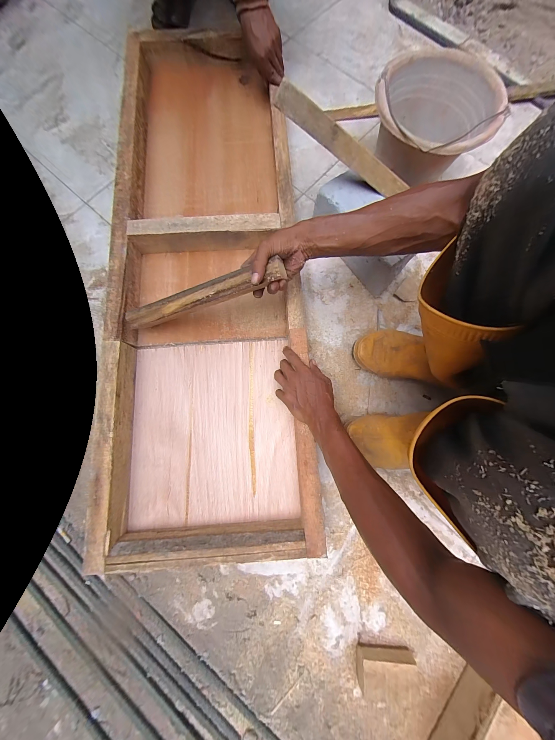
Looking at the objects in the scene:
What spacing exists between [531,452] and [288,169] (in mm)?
676

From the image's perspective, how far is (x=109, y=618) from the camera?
431 millimetres

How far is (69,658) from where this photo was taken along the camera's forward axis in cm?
42.5

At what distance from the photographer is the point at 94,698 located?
416 millimetres

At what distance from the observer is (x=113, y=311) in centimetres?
47.5

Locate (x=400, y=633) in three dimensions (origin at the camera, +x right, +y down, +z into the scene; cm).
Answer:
(23.0, 49.3, 43.7)

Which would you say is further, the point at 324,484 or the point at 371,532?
the point at 324,484

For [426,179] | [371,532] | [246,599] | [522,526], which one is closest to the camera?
[522,526]

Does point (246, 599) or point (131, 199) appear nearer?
point (246, 599)

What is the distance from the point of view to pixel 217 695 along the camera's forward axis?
411 mm

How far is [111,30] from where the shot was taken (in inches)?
28.65

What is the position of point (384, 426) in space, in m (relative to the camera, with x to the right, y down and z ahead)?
(0.208, 0.111, 0.456)

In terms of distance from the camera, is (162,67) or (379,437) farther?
(162,67)

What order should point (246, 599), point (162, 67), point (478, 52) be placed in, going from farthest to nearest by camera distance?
point (478, 52), point (162, 67), point (246, 599)

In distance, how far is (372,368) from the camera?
0.49 m

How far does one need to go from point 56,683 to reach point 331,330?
0.84 m

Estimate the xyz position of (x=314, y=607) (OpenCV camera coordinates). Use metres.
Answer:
(0.071, 0.451, 0.443)

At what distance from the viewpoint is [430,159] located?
479 mm

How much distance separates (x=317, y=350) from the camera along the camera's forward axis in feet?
1.75

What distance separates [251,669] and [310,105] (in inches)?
38.91

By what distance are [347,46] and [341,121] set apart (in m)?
0.29

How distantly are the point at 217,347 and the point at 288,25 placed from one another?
3.389 ft

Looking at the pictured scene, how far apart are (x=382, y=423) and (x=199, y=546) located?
1.306 feet
